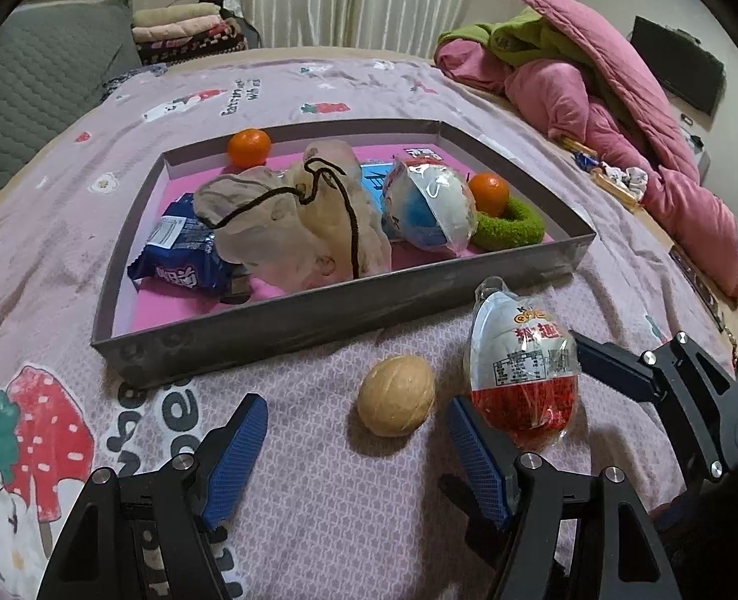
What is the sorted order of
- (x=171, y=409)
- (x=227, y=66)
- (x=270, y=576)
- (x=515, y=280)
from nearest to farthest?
(x=270, y=576) < (x=171, y=409) < (x=515, y=280) < (x=227, y=66)

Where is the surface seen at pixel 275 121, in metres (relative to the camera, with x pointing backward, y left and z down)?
(-0.342, 0.119, -0.234)

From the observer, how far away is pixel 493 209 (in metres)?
0.190

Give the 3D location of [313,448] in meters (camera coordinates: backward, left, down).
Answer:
(-0.111, 0.022, 0.058)

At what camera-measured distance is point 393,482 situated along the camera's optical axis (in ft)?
0.348

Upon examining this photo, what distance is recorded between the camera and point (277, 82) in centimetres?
48.0

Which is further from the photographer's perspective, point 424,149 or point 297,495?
point 424,149

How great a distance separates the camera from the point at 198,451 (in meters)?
0.073

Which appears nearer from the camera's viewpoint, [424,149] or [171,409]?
[171,409]

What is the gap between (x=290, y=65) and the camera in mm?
593

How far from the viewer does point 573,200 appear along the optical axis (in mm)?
305

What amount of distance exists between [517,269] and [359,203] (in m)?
0.098

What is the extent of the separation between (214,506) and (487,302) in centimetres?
12.0

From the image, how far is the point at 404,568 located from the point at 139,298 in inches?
7.29

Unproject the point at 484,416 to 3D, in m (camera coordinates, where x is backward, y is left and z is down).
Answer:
(-0.102, -0.042, 0.042)

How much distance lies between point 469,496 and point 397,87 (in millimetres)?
659

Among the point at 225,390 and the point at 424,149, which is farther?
the point at 424,149

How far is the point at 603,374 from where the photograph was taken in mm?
108

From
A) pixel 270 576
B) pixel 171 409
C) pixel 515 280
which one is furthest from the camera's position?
pixel 515 280

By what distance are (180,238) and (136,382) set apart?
77mm

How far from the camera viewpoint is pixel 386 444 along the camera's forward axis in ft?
0.380

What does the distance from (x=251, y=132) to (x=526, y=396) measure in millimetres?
278

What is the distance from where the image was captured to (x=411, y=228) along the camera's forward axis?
156mm
